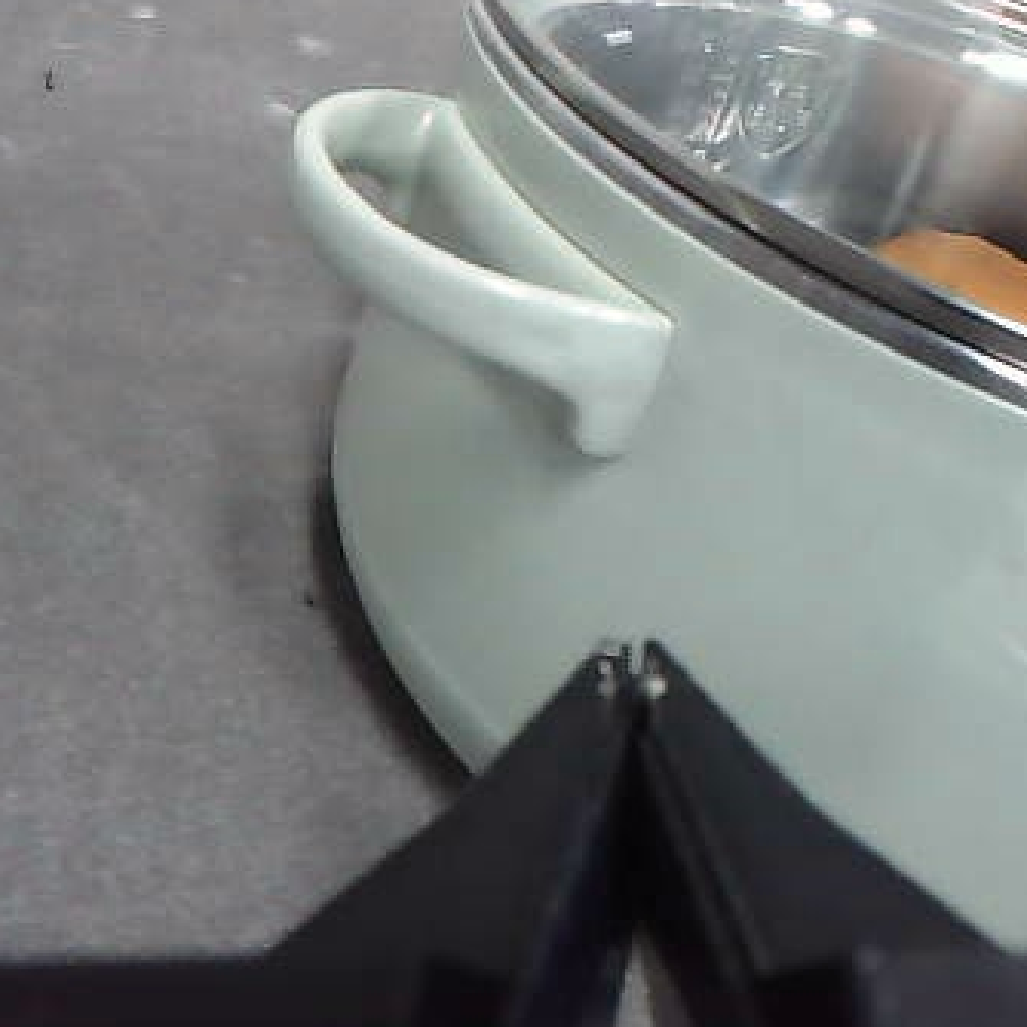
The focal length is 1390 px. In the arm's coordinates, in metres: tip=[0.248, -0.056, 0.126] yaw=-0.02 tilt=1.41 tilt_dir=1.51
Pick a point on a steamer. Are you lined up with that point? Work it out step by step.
Steamer: at (853, 559)
Going straight down, the gripper lands: below the image
Offset right in the image: about 0.039 m
Offset up in the image: about 0.061 m
Image right, in the arm's axes = (cos(yaw), sin(yaw)) = (cos(-0.02), sin(-0.02)) = (1.000, -0.020)
Image up, in the arm's axes = (-sin(yaw), cos(yaw)) = (0.020, 1.000)
Move = offset right * image right + offset up * image up = 0.039 * (1.000, -0.020) + 0.061 * (0.020, 1.000) = (0.040, 0.060) m
Goal = tip + move = (0.248, -0.056) + (0.040, 0.060) = (0.288, 0.004) m
Distance to move = sqrt(0.040^2 + 0.060^2) = 0.072 m
Lined up (within 0.02 m)? 0.072 >= 0.02, so no
